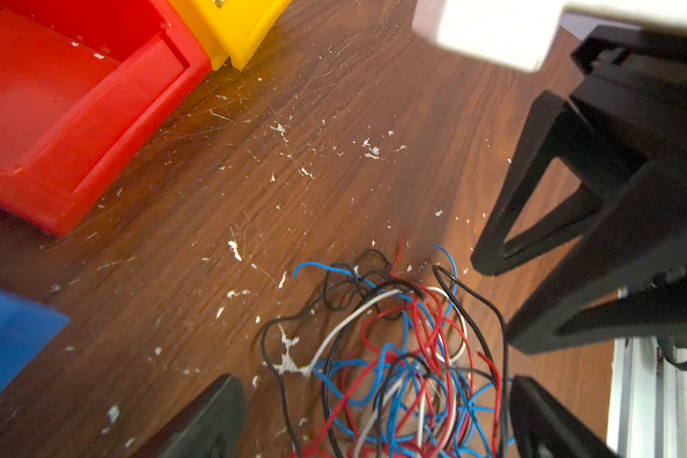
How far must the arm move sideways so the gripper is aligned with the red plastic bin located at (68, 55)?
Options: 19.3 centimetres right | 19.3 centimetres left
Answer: 19.3 centimetres left
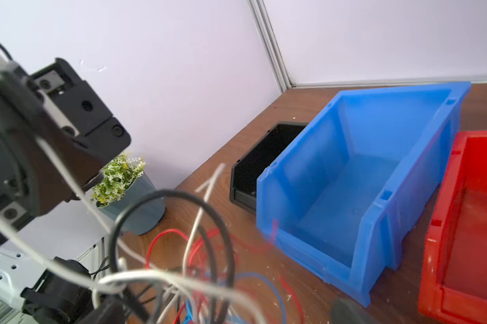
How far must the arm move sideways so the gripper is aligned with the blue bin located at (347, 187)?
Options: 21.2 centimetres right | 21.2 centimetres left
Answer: 21.2 centimetres right
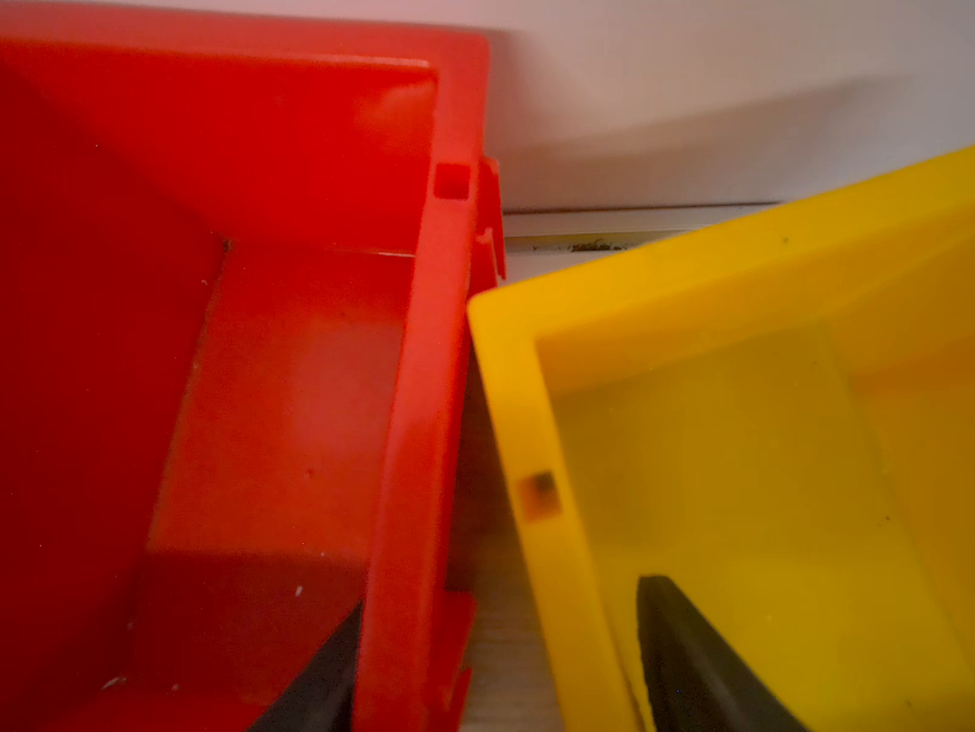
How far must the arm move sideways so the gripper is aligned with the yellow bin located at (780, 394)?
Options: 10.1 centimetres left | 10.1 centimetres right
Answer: 10.1 centimetres right
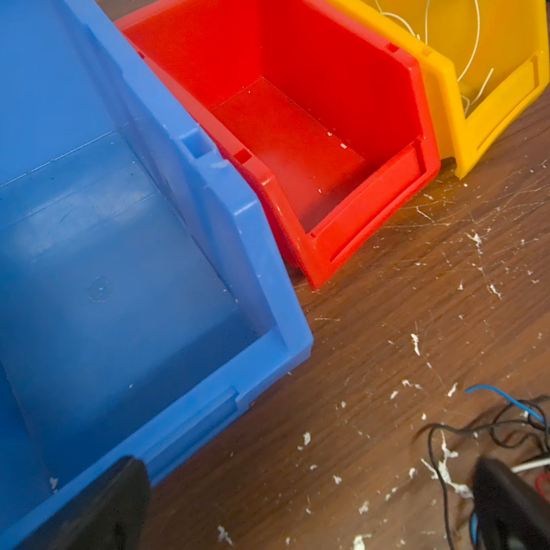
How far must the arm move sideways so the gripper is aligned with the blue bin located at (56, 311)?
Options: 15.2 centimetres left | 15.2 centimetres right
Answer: 15.2 centimetres left
